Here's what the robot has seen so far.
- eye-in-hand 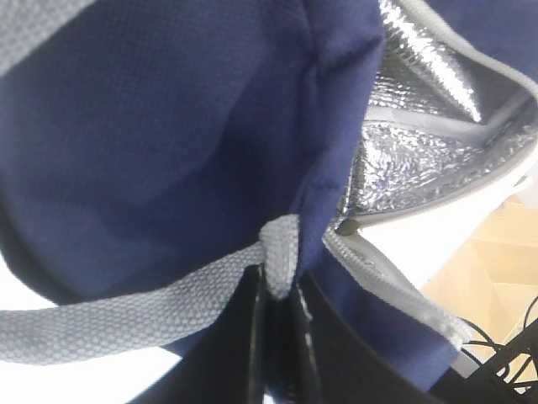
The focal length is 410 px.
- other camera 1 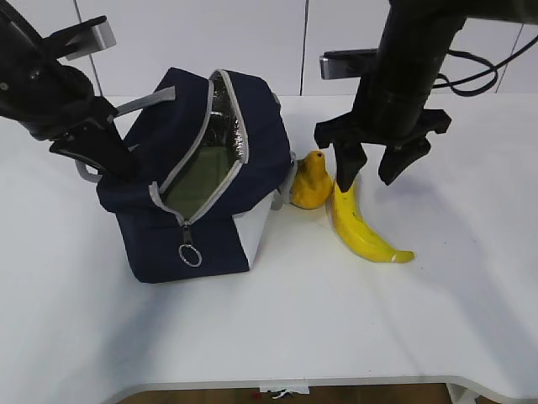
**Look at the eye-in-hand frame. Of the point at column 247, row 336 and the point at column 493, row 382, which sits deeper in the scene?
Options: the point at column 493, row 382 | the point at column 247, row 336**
the point at column 493, row 382

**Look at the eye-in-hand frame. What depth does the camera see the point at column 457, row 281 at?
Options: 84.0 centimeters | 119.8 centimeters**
119.8 centimeters

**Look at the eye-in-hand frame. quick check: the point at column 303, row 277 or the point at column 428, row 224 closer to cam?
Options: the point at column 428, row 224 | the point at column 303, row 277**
the point at column 303, row 277

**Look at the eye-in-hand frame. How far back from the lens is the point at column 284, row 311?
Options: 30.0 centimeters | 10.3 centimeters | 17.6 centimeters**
10.3 centimeters

